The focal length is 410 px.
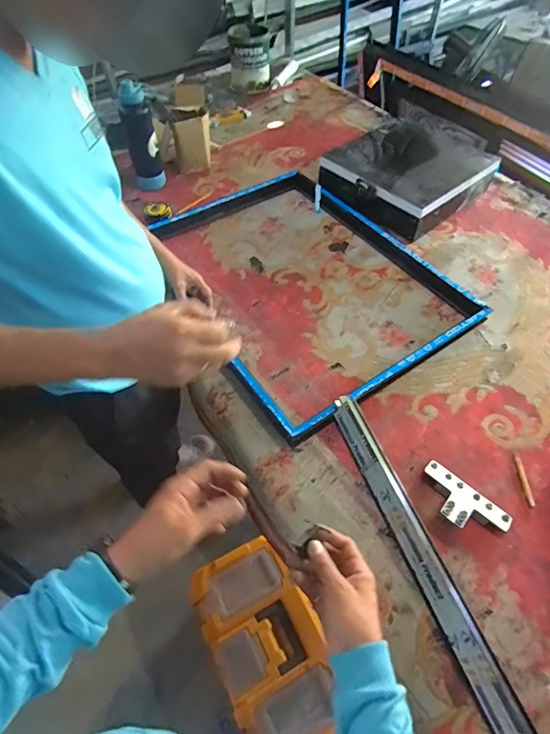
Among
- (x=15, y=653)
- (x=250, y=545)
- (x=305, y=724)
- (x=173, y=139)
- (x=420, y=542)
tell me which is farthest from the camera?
(x=173, y=139)

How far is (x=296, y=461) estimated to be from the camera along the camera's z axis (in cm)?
79.2

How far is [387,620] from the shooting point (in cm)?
63.5

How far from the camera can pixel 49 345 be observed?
0.43 metres

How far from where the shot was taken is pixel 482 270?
1.14m

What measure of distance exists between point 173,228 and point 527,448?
1.05 metres

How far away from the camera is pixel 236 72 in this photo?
71.13 inches

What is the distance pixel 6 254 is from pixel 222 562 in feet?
3.21

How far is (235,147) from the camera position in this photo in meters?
1.55

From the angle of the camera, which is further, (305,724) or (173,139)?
(173,139)

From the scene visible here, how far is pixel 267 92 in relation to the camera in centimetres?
181.9

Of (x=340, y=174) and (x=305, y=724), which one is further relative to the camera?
(x=340, y=174)

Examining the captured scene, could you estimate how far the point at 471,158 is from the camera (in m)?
1.25

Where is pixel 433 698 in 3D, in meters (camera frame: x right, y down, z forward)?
(0.223, 0.464, 0.579)

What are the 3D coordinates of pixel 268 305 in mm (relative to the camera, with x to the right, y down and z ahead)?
(-17, -157, 1061)

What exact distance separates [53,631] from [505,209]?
1501 millimetres

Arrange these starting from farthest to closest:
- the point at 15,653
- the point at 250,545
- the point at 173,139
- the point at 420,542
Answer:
the point at 173,139 > the point at 250,545 > the point at 420,542 > the point at 15,653

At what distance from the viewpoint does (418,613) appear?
2.098 ft

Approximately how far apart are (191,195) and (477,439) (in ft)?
3.54

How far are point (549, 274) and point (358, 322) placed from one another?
22.27 inches

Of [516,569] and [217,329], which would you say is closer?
[217,329]

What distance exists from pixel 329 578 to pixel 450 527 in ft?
1.13

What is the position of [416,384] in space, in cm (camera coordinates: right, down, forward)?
(30.9, 3.7, 90.2)
